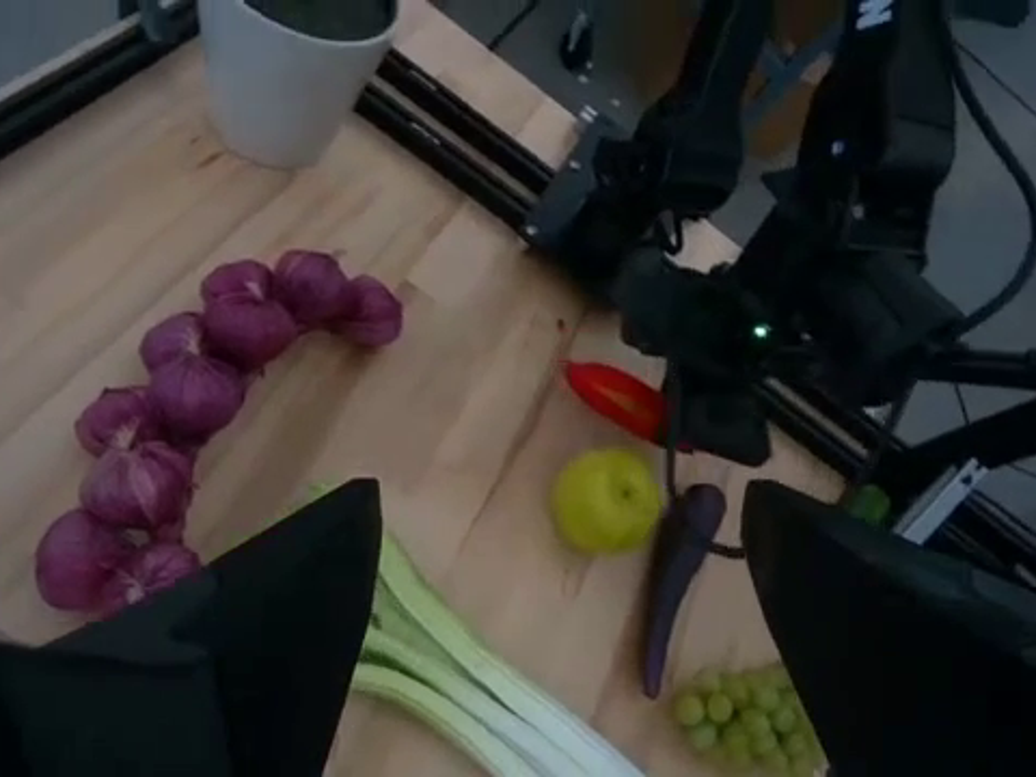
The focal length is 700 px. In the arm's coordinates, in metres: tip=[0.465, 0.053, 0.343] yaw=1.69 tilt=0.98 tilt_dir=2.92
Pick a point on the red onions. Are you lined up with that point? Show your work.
Red onions: at (201, 411)
Where the gripper would land, going straight down: (247, 735)
Error right in the image ≈ -0.060 m
Error up in the image ≈ 0.144 m
Image right, in the arm's axes = (cos(yaw), sin(yaw)) = (cos(1.69), sin(1.69)) = (-0.119, 0.993)
Image up, in the arm's axes = (-sin(yaw), cos(yaw)) = (-0.993, -0.119)
Move = error right × image right + error up × image up = -0.060 × (-0.119, 0.993) + 0.144 × (-0.993, -0.119) = (-0.136, -0.077) m
New position = tip + move = (0.465, 0.053) + (-0.136, -0.077) = (0.329, -0.024) m
Distance to move = √((-0.136)² + (-0.077)²) = 0.156 m
Lined up (within 0.02 m)? 0.156 ≥ 0.02, so no
